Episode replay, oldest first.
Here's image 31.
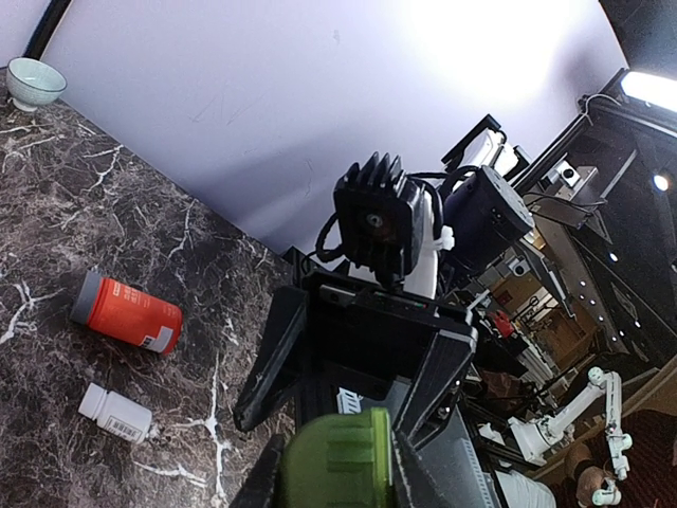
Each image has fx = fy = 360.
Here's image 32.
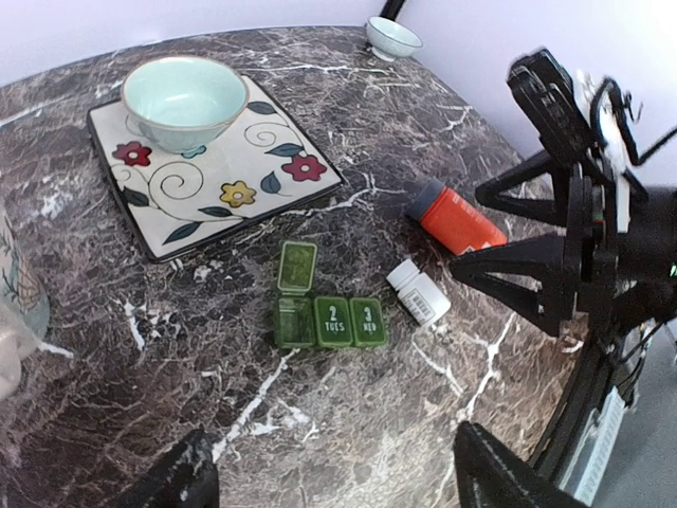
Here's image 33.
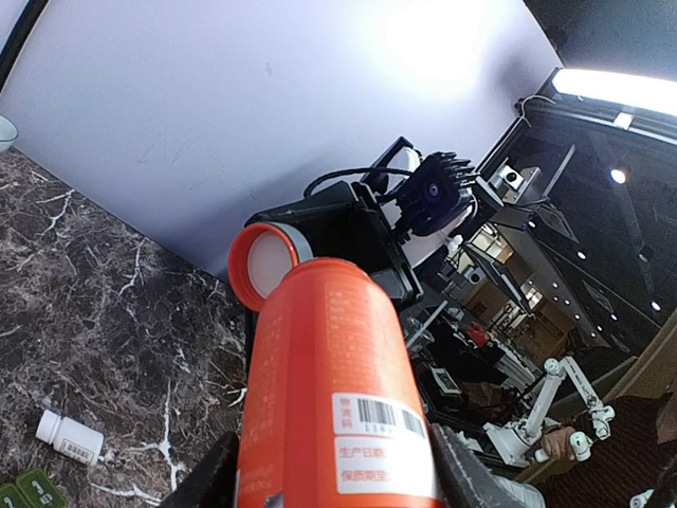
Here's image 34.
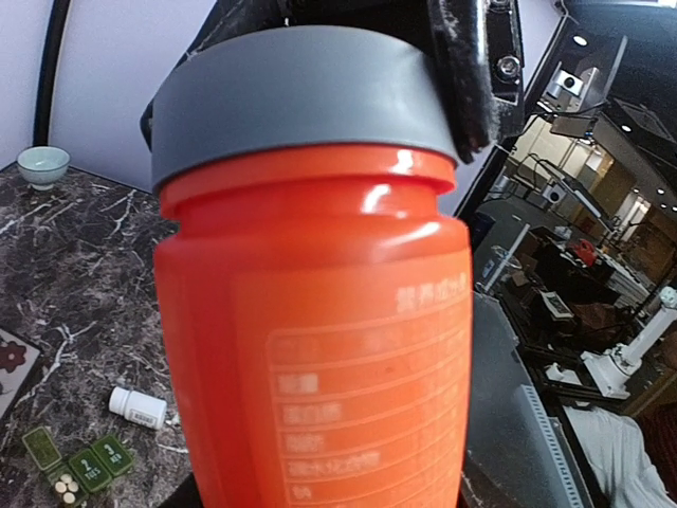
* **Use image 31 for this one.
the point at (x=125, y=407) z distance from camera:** 24 centimetres.
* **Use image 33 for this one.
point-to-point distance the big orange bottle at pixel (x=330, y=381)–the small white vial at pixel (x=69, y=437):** 29 centimetres.
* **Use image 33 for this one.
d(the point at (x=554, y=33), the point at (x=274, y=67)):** 262 centimetres.
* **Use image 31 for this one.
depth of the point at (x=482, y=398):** 295 centimetres.
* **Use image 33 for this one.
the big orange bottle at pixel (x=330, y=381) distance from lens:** 8 centimetres.
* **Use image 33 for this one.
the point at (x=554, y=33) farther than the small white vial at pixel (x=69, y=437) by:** 178 centimetres.
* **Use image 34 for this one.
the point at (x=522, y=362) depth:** 73 centimetres.
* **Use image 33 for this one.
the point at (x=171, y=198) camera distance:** 69 centimetres.
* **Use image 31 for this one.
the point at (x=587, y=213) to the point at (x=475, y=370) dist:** 299 centimetres.
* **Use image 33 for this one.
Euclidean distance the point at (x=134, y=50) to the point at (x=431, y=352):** 362 centimetres.
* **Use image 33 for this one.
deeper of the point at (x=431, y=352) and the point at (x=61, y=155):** The point at (x=431, y=352).
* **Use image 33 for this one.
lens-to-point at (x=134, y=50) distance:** 55 centimetres.
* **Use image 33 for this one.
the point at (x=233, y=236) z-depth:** 76 centimetres.
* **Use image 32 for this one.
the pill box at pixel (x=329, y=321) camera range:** 27 centimetres.
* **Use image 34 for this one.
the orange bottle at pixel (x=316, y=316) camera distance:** 5 centimetres.
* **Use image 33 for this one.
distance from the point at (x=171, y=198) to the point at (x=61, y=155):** 27 centimetres.
